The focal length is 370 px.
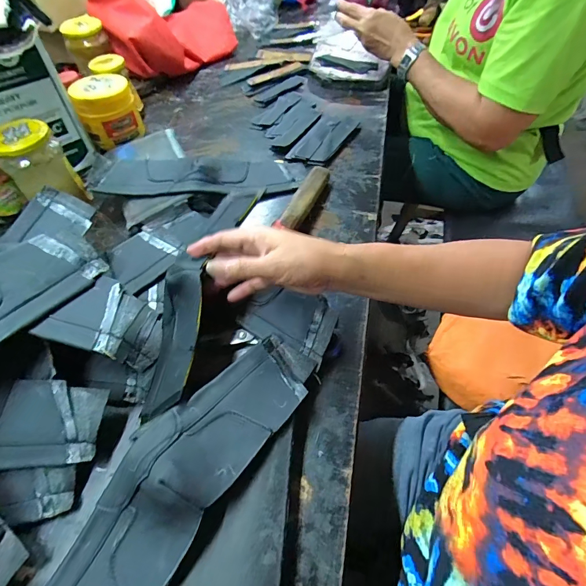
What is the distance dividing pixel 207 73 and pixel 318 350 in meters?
0.734

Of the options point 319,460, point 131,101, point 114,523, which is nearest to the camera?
point 114,523

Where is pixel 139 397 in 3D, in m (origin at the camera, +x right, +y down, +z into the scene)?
(-0.162, 0.110, 0.392)

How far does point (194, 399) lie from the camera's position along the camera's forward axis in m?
0.351

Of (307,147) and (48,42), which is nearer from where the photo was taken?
(307,147)

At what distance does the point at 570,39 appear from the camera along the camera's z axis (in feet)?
1.719

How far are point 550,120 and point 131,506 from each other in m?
0.855

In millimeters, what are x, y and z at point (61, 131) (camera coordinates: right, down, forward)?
(-364, -255, 585)

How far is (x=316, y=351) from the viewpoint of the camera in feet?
1.287

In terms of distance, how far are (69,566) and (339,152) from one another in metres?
0.612

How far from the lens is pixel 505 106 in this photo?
0.587 m

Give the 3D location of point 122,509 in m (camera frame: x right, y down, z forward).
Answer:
(-0.139, 0.176, 0.303)

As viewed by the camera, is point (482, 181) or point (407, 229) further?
point (407, 229)

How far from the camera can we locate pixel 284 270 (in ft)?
1.127

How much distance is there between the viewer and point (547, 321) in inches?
13.24

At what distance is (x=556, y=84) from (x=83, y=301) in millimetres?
722

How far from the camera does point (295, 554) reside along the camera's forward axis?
311mm

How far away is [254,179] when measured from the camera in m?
0.589

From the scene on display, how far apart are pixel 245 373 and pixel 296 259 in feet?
0.416

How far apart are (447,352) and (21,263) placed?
57.2 cm

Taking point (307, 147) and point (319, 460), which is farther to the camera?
point (307, 147)

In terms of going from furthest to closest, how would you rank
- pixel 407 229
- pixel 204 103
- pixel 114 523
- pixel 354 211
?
1. pixel 407 229
2. pixel 204 103
3. pixel 354 211
4. pixel 114 523

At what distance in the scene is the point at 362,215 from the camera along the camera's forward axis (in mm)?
542
